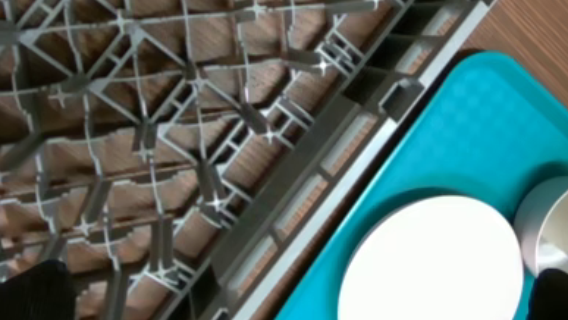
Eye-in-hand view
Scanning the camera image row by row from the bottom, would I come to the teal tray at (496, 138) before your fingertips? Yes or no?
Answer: No.
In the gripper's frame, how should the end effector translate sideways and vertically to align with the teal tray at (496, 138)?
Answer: 7.1 in to the right, 5.5 in down.
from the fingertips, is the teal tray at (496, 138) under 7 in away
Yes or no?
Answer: No.
